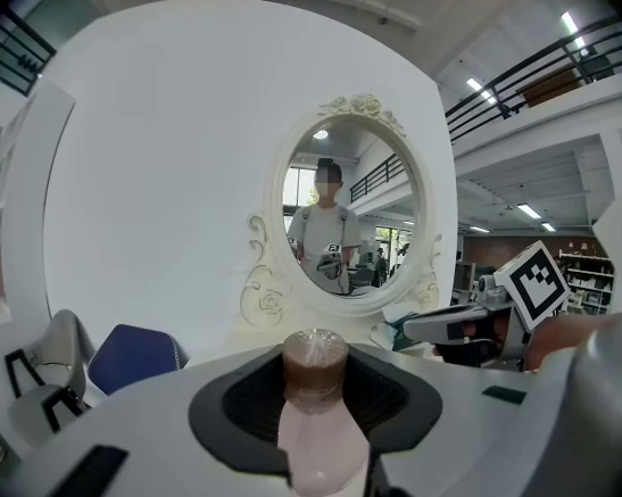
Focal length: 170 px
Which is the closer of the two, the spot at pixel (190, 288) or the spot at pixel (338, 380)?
spot at pixel (338, 380)
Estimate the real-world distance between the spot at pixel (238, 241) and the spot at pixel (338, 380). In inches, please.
16
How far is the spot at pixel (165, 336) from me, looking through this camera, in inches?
16
